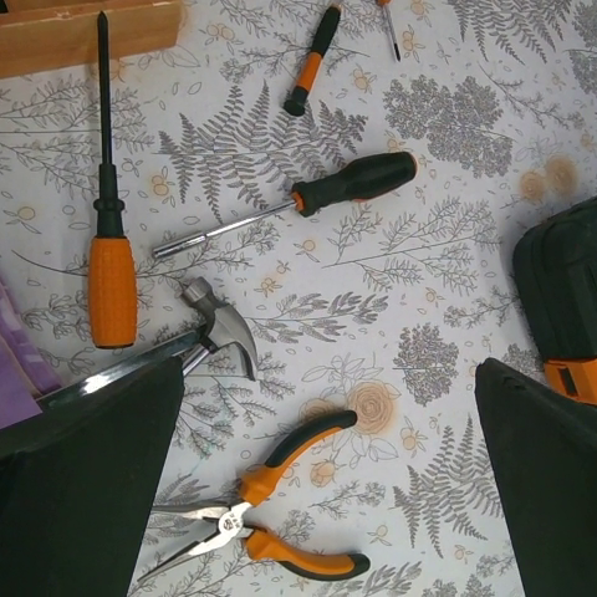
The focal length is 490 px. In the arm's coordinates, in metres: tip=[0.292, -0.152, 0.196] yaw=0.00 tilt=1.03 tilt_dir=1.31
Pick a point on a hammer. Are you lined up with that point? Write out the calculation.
Hammer: at (222, 328)
Spot straight below the gripper: (220, 360)
Error right in the picture ~ -0.003 m
Error up in the picture ~ 0.020 m
Picture right, in the arm's axes = (cos(yaw), sin(yaw)) = (cos(0.00), sin(0.00)) = (1.000, 0.000)
Picture up, in the arm's axes = (-sin(yaw), cos(yaw)) = (0.000, 1.000)
Move = error right * picture right + error up * picture up = -0.003 * (1.000, 0.000) + 0.020 * (0.000, 1.000) = (-0.003, 0.020) m
Goal = tip + move = (0.292, -0.152) + (-0.003, 0.020) = (0.289, -0.132) m
Distance to move = sqrt((-0.003)**2 + 0.020**2) = 0.02022 m
Lined up (within 0.02 m)? 0.02022 >= 0.02, so no
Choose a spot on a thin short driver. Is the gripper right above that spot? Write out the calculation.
Thin short driver: at (312, 64)
Spot straight below the gripper: (220, 360)
Error right in the picture ~ 0.057 m
Error up in the picture ~ 0.214 m
Picture right, in the arm's axes = (cos(yaw), sin(yaw)) = (cos(0.00), sin(0.00)) = (1.000, 0.000)
Picture up, in the arm's axes = (-sin(yaw), cos(yaw)) = (0.000, 1.000)
Move = error right * picture right + error up * picture up = 0.057 * (1.000, 0.000) + 0.214 * (0.000, 1.000) = (0.057, 0.214) m
Goal = tip + move = (0.292, -0.152) + (0.057, 0.214) = (0.349, 0.062) m
Distance to move = sqrt(0.057**2 + 0.214**2) = 0.221 m
Lined up (within 0.02 m)? 0.221 >= 0.02, so no
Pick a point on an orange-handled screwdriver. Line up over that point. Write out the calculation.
Orange-handled screwdriver: at (113, 286)
Spot straight below the gripper: (220, 360)
Error right in the picture ~ -0.066 m
Error up in the picture ~ 0.042 m
Picture right, in the arm's axes = (cos(yaw), sin(yaw)) = (cos(0.00), sin(0.00)) = (1.000, 0.000)
Picture up, in the arm's axes = (-sin(yaw), cos(yaw)) = (0.000, 1.000)
Move = error right * picture right + error up * picture up = -0.066 * (1.000, 0.000) + 0.042 * (0.000, 1.000) = (-0.066, 0.042) m
Goal = tip + move = (0.292, -0.152) + (-0.066, 0.042) = (0.226, -0.110) m
Distance to move = sqrt((-0.066)**2 + 0.042**2) = 0.078 m
Lined up to begin with (within 0.02 m)? 0.078 >= 0.02, so no
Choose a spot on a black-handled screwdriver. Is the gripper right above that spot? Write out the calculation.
Black-handled screwdriver: at (348, 185)
Spot straight below the gripper: (220, 360)
Error right in the picture ~ 0.079 m
Error up in the picture ~ 0.121 m
Picture right, in the arm's axes = (cos(yaw), sin(yaw)) = (cos(0.00), sin(0.00)) = (1.000, 0.000)
Picture up, in the arm's axes = (-sin(yaw), cos(yaw)) = (0.000, 1.000)
Move = error right * picture right + error up * picture up = 0.079 * (1.000, 0.000) + 0.121 * (0.000, 1.000) = (0.079, 0.121) m
Goal = tip + move = (0.292, -0.152) + (0.079, 0.121) = (0.371, -0.031) m
Distance to move = sqrt(0.079**2 + 0.121**2) = 0.145 m
Lined up (within 0.02 m)? 0.145 >= 0.02, so no
